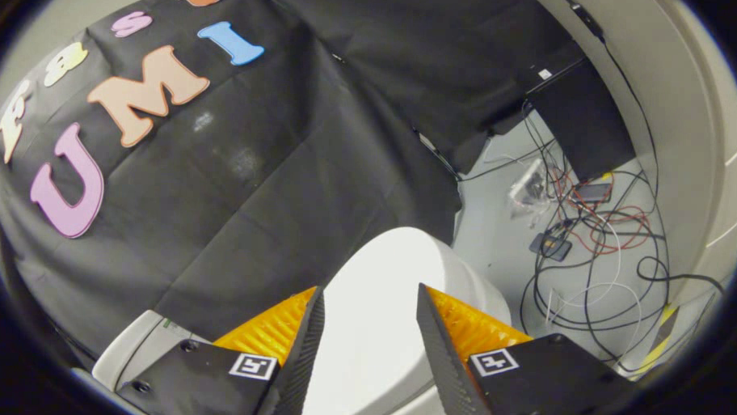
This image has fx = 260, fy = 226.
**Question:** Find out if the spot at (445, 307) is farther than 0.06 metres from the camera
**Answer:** Yes.

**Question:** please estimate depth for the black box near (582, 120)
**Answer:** Approx. 0.410 metres.

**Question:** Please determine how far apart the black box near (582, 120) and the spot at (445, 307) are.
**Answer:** Approx. 0.588 metres.

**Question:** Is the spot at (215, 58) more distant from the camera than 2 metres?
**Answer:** No.

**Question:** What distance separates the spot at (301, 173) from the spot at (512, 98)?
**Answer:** Approx. 0.872 metres.

